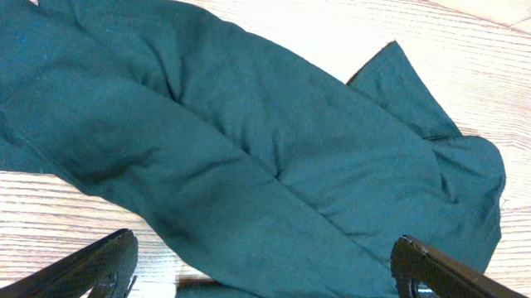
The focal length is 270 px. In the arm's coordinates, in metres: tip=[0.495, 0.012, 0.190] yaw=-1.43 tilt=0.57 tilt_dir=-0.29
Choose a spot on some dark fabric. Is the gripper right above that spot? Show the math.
Dark fabric: at (280, 166)
Spot straight below the gripper: (218, 190)
Error right in the image ≈ 0.068 m
Error up in the image ≈ 0.026 m
Image right, in the arm's axes = (cos(yaw), sin(yaw)) = (cos(-1.43), sin(-1.43)) = (0.140, -0.990)
Image up, in the arm's axes = (-sin(yaw), cos(yaw)) = (0.990, 0.140)
Move = error right × image right + error up × image up = 0.068 × (0.140, -0.990) + 0.026 × (0.990, 0.140) = (0.035, -0.064) m
New position = tip + move = (0.495, 0.012) + (0.035, -0.064) = (0.530, -0.052) m
Length of the move = √(0.035² + (-0.064)²) = 0.073 m
Lined up (within 0.02 m)? 0.073 ≥ 0.02, so no
